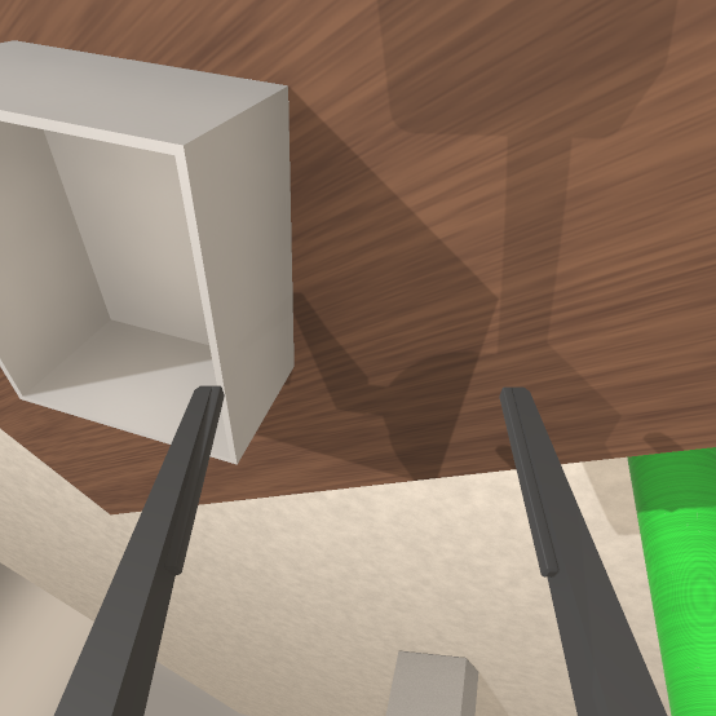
<question>Now find how far the bin at (128, 246) is from the spot at pixel (354, 489). Reply in plain English.</question>
<answer>My estimate is 1.50 m.</answer>
<question>Now find how far the spot at pixel (551, 679) is from the spot at pixel (513, 631). Reply in plain English.</question>
<answer>My estimate is 0.47 m.</answer>
<question>Now find how far the spot at pixel (484, 599) is from the spot at pixel (659, 325). Reply in plain English.</question>
<answer>My estimate is 1.99 m.</answer>
<question>Now find how far the spot at pixel (618, 509) is from the spot at pixel (74, 460). Reply in plain English.</question>
<answer>My estimate is 1.37 m.</answer>
<question>The spot at pixel (484, 599) and the bin at (128, 246): which one is nearer to the camera? Reply in plain English.</question>
<answer>Should be the bin at (128, 246).</answer>
<question>how far past the spot at pixel (354, 489) is the spot at pixel (551, 679), depth-wise
Reply in plain English.</question>
<answer>Roughly 0.57 m farther from the camera.</answer>
<question>Which is farther out, the spot at pixel (74, 460) or the spot at pixel (618, 509)? Reply in plain English.</question>
<answer>That's the spot at pixel (618, 509).</answer>
